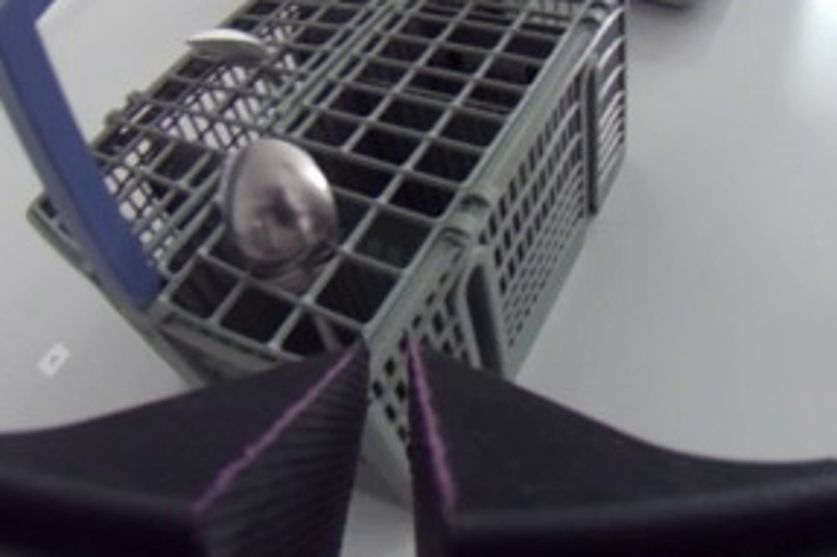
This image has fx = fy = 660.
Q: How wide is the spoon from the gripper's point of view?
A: 2.7 centimeters
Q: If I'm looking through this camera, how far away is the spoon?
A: 15.6 centimeters
